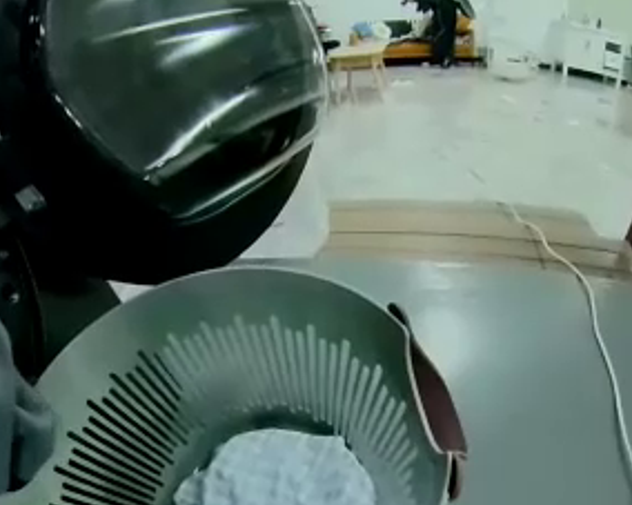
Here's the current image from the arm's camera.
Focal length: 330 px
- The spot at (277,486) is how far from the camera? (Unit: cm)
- 33.0 centimeters from the camera.
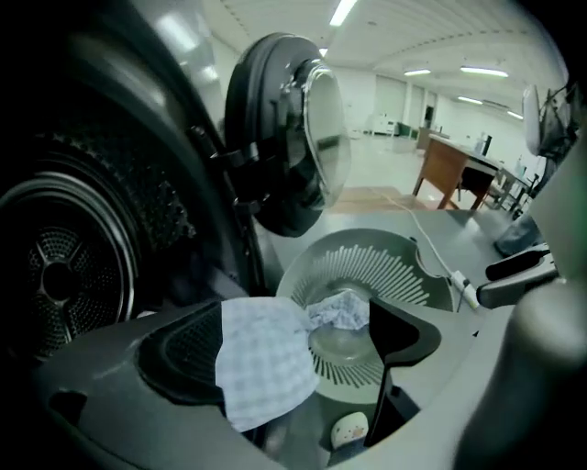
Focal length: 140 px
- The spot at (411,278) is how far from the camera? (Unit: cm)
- 29.0 centimeters from the camera.
